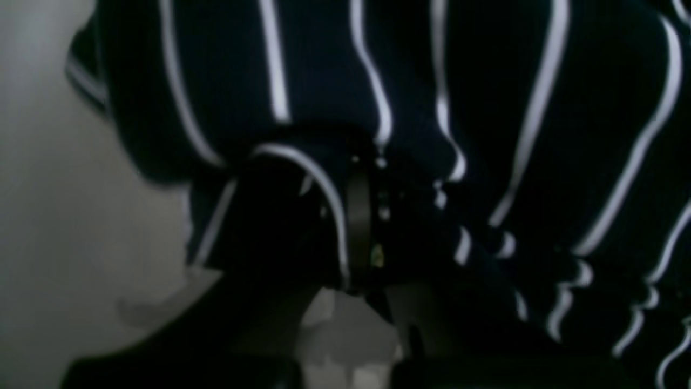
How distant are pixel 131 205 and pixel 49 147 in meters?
0.040

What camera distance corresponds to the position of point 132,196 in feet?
0.361

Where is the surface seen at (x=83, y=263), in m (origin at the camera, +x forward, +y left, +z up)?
(0.121, 0.111, -0.027)

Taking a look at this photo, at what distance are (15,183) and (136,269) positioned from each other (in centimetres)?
6.3

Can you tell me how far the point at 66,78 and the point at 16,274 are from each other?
3.71 inches

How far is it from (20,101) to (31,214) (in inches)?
1.80

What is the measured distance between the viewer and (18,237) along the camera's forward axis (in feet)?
0.406

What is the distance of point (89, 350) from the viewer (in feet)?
0.431

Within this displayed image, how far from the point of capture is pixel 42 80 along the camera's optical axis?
105mm

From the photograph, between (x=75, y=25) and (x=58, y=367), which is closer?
(x=75, y=25)

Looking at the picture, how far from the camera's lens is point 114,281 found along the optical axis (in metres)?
0.120

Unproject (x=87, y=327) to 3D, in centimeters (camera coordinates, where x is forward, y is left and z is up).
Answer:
(12.8, 11.7, -5.8)

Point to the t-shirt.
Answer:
(486, 108)

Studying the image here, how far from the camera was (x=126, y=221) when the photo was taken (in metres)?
0.113

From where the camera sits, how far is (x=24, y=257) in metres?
0.125

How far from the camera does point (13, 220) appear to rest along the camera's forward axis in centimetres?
12.2
